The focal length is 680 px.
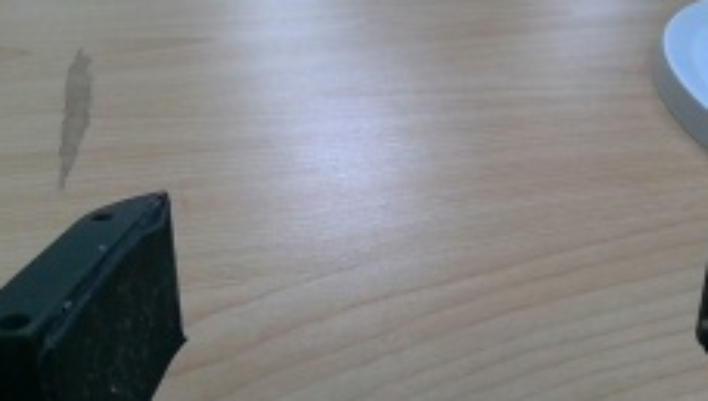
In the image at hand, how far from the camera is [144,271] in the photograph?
92 millimetres

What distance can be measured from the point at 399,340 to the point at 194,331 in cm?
5.0

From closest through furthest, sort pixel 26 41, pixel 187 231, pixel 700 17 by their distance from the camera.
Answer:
1. pixel 187 231
2. pixel 26 41
3. pixel 700 17

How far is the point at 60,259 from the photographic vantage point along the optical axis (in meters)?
0.082

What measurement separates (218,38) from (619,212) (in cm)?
17.7

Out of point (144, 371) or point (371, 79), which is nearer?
point (144, 371)

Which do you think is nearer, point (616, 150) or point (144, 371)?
point (144, 371)

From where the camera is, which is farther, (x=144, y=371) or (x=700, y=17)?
(x=700, y=17)

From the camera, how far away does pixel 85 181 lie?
20.7cm

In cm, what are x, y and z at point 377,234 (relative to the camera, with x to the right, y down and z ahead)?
(0.7, 1.0, 19.5)

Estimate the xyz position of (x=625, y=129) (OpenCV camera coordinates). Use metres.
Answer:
(0.101, -0.027, 0.249)

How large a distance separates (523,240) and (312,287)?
64 millimetres

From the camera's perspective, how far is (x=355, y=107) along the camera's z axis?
0.822 ft

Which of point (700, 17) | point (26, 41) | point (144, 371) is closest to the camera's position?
point (144, 371)

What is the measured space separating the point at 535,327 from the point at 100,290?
0.393 ft

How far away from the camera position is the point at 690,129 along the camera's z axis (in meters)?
0.247

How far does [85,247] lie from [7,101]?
18.4 cm

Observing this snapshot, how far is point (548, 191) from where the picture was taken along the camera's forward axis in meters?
0.215

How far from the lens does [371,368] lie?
157mm

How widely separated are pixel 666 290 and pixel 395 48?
157mm

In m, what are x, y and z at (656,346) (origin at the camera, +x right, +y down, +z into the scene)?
(0.076, 0.037, 0.166)

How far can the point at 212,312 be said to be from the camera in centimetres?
16.8

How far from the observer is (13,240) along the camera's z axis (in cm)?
18.5
